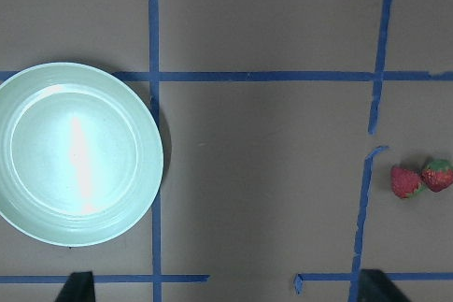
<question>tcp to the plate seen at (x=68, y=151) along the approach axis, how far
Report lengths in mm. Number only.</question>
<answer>320</answer>
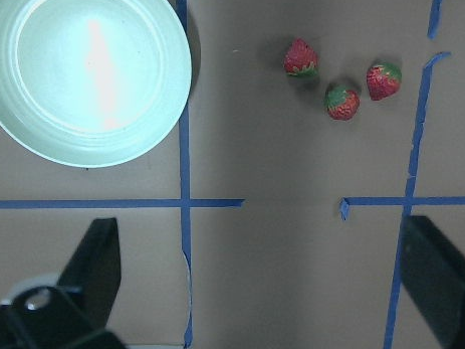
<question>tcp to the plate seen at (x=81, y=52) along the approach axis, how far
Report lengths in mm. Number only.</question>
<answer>294</answer>
